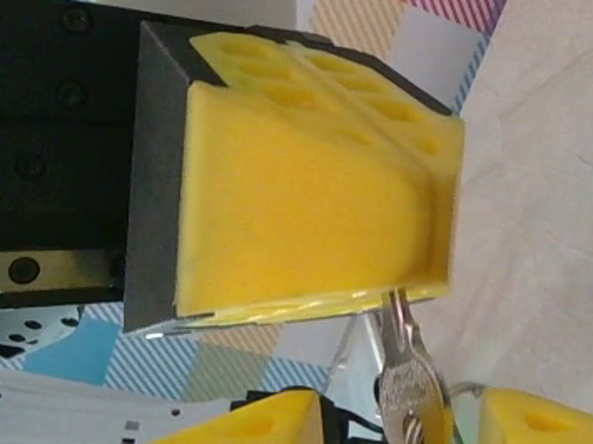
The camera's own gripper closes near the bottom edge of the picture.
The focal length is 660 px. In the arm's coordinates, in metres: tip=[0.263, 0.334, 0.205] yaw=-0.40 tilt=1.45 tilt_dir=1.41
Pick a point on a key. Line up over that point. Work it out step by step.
Key: at (400, 361)
Spot straight below the gripper: right of the image
Gap right in the image ~ 0.006 m (measured parallel to the ground, though from here the point appears left of the landing spot)
Gap up in the image ~ 0.006 m
Image right, in the arm's axes = (cos(yaw), sin(yaw)) = (cos(-0.40), sin(-0.40)) = (0.921, -0.389)
Image up, in the arm's axes = (-sin(yaw), cos(yaw)) = (0.389, 0.921)
Move = gap right * image right + gap up * image up = 0.006 * (0.921, -0.389) + 0.006 * (0.389, 0.921) = (0.008, 0.003) m
New position = tip + move = (0.263, 0.334) + (0.008, 0.003) = (0.271, 0.337) m
Distance to move = sqrt(0.008**2 + 0.003**2) = 0.009 m
Lined up already (within 0.02 m)? 0.009 < 0.02, so yes
